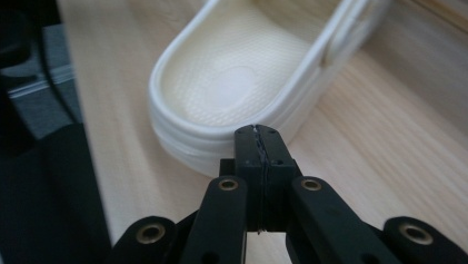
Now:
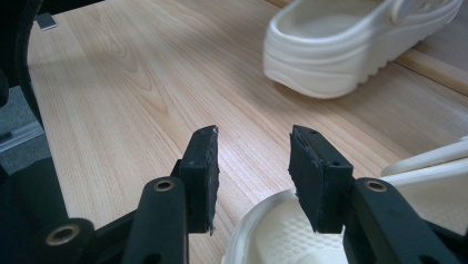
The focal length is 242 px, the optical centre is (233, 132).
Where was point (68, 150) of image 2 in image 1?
[110, 141]
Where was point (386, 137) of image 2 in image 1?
out of view
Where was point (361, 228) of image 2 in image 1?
on the gripper
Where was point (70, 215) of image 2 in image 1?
[113, 233]
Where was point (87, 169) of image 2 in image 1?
[133, 172]
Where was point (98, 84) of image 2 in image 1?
[147, 53]
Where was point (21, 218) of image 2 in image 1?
[50, 199]
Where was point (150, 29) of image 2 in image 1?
out of view
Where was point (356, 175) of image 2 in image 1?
out of view
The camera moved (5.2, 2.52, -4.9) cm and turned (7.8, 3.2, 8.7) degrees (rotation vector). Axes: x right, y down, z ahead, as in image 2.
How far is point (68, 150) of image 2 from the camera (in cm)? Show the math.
In image 1: (110, 141)
Lens distortion: small
Without the rotation = (110, 141) rotated by (-7.8, -3.2, -8.7) degrees = (95, 196)
Shift in y = 196 - 150 = 46 px
Pixels from centre = 196 - 132 = 64 px
Depth = (focal length · move down - pixels from centre · move ahead) / shift = (242 · 2.52 - 64 · (-4.9)) / 46 = (609.84 - (-313.6)) / 46 = 923.44 / 46 = 20.1 cm
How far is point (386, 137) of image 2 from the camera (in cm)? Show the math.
In image 1: out of view, so can't triangulate
Estimated depth ≈ 19.7 cm
